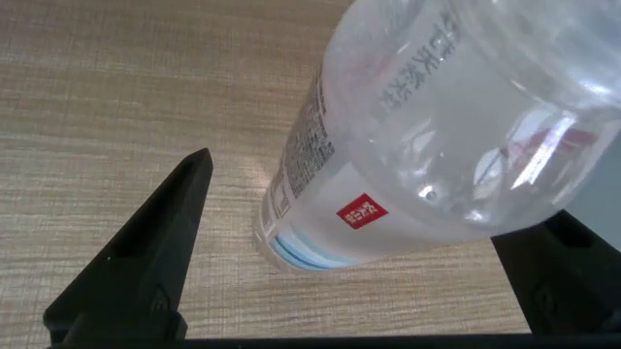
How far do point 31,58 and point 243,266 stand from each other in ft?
0.592

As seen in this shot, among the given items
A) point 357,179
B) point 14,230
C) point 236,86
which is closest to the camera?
point 357,179

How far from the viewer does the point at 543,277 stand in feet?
0.253

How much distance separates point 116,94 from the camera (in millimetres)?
199

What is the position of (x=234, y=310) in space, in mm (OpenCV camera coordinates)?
(-41, 76, 173)

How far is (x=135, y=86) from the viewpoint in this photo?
0.204 metres

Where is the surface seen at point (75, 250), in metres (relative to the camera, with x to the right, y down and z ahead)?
(-0.123, 0.041, 0.164)

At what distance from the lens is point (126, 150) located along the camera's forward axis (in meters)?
0.189

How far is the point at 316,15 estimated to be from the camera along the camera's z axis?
0.262m

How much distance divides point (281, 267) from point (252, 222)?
0.106 feet

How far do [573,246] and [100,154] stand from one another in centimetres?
21.8

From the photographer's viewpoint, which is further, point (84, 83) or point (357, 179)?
point (84, 83)

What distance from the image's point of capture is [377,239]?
7.2 centimetres

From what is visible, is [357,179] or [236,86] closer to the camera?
[357,179]

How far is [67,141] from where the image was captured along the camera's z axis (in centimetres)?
18.1

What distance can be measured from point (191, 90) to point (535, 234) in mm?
205

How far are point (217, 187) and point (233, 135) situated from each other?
0.038 m

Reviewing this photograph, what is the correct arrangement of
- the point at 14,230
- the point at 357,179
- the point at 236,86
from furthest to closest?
1. the point at 236,86
2. the point at 14,230
3. the point at 357,179

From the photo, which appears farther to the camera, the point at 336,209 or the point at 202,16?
the point at 202,16

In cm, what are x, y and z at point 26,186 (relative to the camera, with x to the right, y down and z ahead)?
(-15.1, 0.7, 16.7)

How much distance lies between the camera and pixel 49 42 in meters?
0.197

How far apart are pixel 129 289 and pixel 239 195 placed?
0.133 metres

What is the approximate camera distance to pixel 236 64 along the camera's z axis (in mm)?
230
